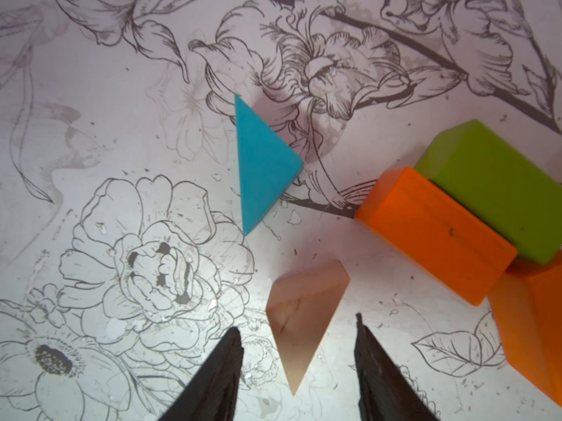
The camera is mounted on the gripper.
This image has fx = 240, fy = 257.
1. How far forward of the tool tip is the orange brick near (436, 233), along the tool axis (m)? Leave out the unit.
0.027
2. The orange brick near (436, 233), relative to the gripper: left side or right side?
right
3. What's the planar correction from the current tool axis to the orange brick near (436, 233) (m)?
right 0.061 and up 0.031
